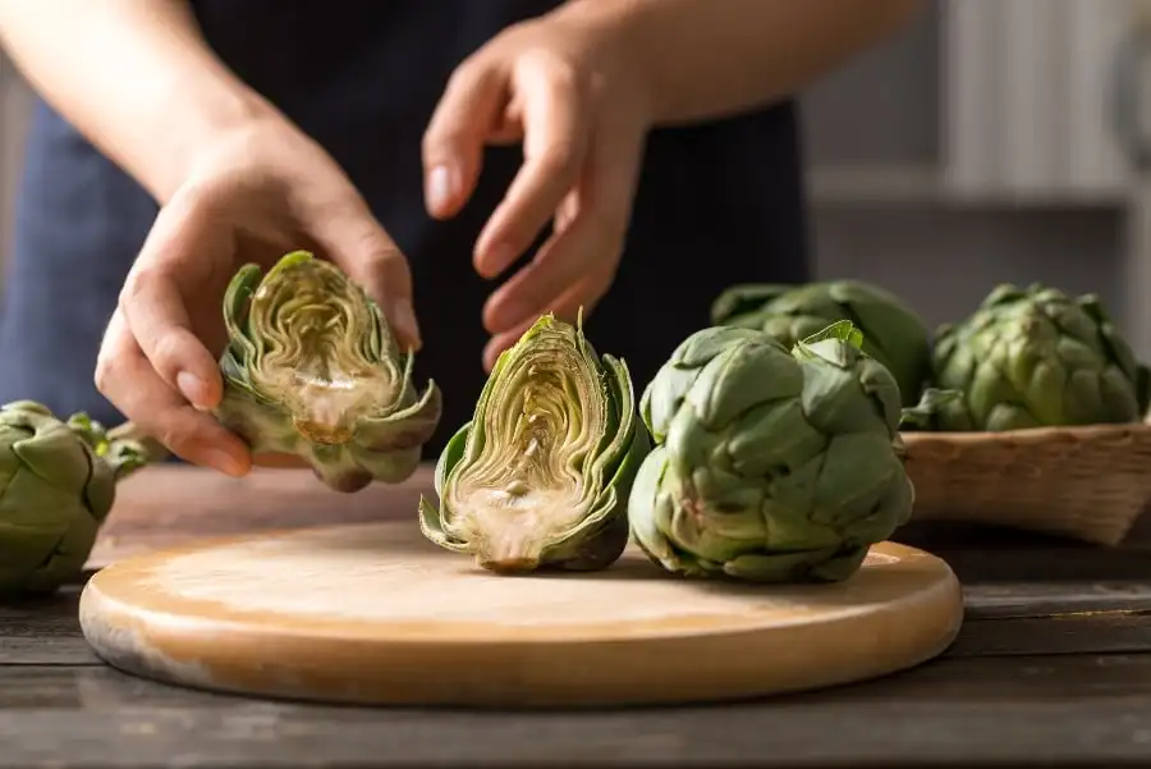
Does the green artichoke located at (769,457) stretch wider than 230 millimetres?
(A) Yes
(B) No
B

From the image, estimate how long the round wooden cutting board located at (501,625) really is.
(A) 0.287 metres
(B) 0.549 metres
A

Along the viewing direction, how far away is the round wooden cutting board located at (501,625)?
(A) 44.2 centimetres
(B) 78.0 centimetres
B

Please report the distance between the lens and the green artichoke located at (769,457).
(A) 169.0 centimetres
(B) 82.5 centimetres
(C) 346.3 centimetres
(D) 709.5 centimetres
B

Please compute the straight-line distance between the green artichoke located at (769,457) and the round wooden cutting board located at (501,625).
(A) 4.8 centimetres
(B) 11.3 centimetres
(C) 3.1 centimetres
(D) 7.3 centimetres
B

